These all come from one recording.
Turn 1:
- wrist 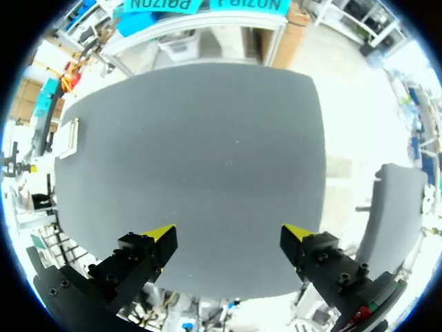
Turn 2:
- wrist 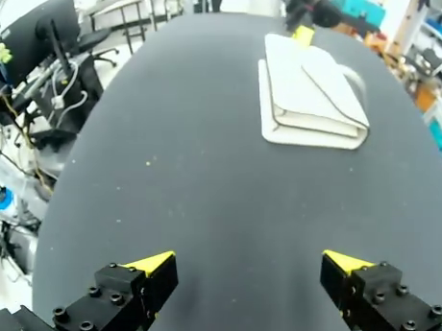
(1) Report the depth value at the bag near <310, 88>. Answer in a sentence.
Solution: I'd say 22.1 cm.
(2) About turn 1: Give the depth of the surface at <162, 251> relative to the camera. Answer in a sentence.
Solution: The depth is 8.7 cm.
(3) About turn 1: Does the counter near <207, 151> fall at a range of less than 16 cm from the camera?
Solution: No.
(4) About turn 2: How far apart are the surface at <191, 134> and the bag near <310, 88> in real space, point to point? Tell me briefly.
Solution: Approximately 15.9 cm.
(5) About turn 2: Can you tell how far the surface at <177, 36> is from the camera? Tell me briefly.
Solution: Estimated at 44.1 cm.
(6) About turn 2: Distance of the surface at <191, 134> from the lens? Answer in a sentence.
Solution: It's 25.0 cm away.
